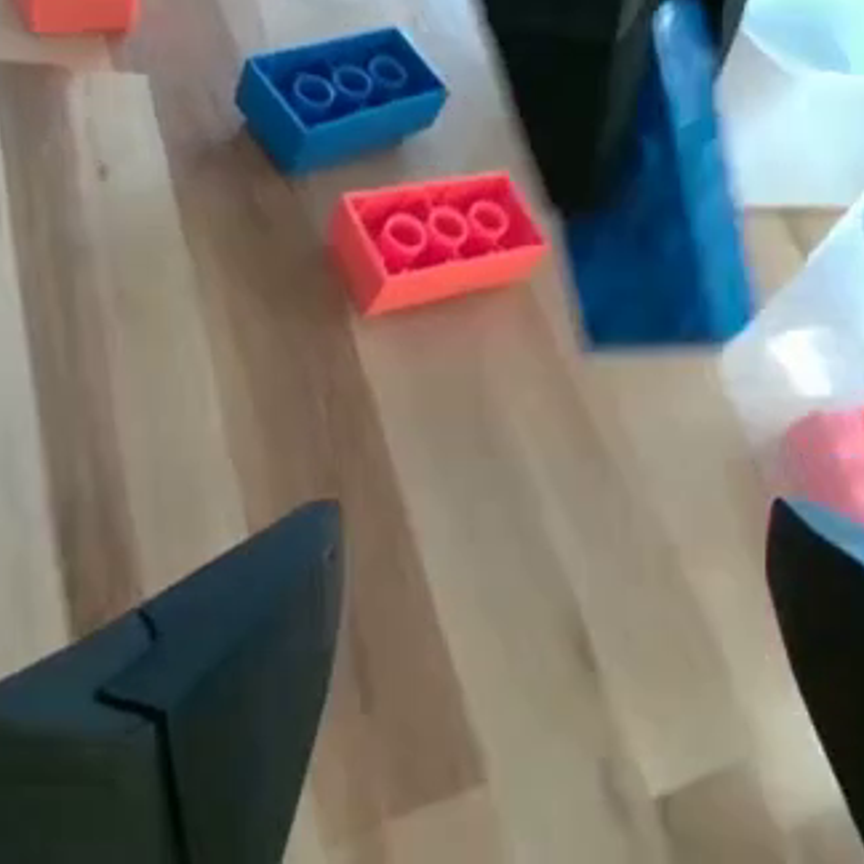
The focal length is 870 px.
Query: In the camera image, the blue block at [340, 94] is absent from which side of the red studded plastic brick at [849, 465]: left or right?
Result: Right.
Query: If this photo were flipped vertically, top to bottom, would the red studded plastic brick at [849, 465] be on the right or left side of the blue block at [340, 94]?
Result: Right.
